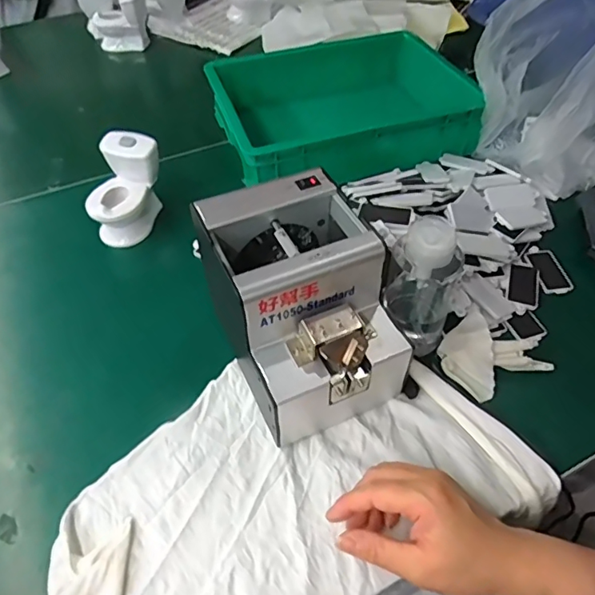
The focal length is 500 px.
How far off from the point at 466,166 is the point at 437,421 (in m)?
0.367

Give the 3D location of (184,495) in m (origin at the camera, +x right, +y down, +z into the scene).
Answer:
(-0.093, 0.164, 0.417)

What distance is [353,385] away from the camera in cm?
41.6

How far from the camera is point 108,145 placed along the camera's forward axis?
590 mm

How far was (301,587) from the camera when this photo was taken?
1.216 feet

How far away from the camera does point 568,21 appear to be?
2.085 feet

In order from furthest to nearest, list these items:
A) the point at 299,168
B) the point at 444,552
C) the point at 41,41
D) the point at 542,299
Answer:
the point at 41,41
the point at 299,168
the point at 542,299
the point at 444,552

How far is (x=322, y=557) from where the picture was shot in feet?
1.265

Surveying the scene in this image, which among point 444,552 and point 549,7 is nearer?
point 444,552

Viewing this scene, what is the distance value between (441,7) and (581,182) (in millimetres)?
494

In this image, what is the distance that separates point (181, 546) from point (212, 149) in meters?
0.510

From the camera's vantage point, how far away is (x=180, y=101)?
0.903m

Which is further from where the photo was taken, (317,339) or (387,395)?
(387,395)

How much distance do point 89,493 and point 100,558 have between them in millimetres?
58

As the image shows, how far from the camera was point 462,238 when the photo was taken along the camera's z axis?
1.816 ft

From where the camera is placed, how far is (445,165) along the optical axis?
66.6 cm

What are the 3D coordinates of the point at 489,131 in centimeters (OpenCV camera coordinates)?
(25.1, -21.8, 66.1)

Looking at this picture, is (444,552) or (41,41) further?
(41,41)

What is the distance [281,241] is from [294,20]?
2.181 feet

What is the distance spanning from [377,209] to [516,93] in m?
0.254

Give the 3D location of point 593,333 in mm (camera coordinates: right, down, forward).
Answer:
(304, 36, 517)

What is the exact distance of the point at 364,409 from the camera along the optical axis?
18.17 inches

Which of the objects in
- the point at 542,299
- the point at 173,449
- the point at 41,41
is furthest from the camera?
the point at 41,41
